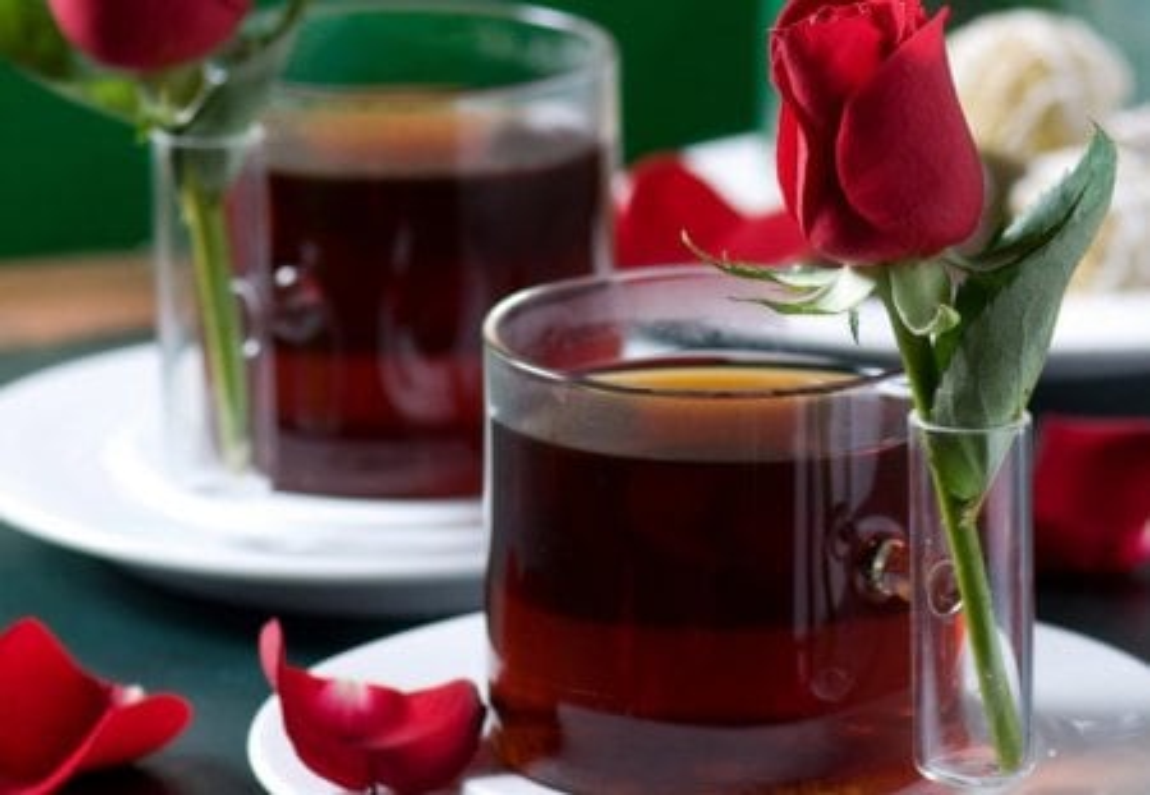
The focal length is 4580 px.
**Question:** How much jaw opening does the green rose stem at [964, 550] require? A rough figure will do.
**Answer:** 5 mm

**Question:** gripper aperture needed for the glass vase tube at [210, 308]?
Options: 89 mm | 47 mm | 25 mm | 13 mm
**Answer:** 25 mm

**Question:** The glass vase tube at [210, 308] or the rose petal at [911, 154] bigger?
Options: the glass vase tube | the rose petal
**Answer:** the glass vase tube

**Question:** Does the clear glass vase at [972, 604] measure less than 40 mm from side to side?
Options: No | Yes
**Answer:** Yes

